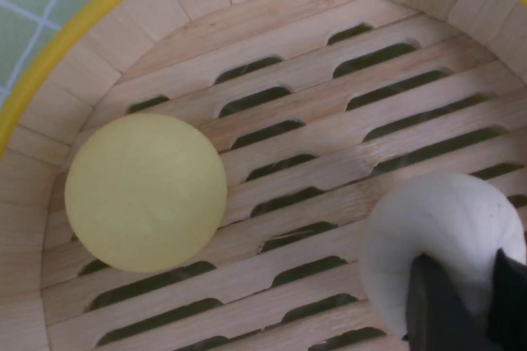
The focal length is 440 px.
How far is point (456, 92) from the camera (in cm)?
17.0
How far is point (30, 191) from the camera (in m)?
0.167
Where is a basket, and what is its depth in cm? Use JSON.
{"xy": [348, 95], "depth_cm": 17.2}
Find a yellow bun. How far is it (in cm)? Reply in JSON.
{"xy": [147, 181], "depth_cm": 14.1}
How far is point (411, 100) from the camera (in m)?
0.170
